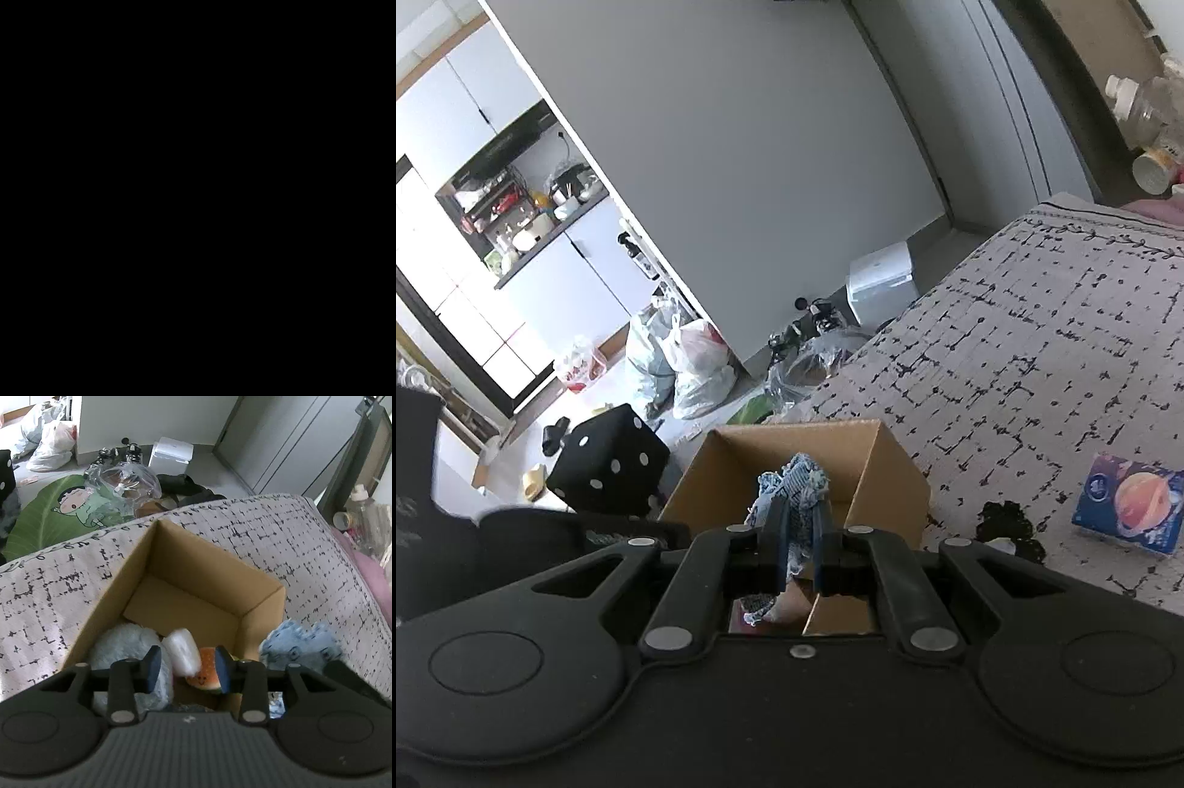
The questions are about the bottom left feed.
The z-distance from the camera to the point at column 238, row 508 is 15.6 in.
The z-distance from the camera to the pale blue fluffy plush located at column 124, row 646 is 6.5 in.
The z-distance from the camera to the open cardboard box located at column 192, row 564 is 9.7 in.
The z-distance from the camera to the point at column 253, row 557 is 14.3 in.
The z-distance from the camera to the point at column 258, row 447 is 42.8 in.
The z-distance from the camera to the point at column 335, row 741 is 1.7 in.
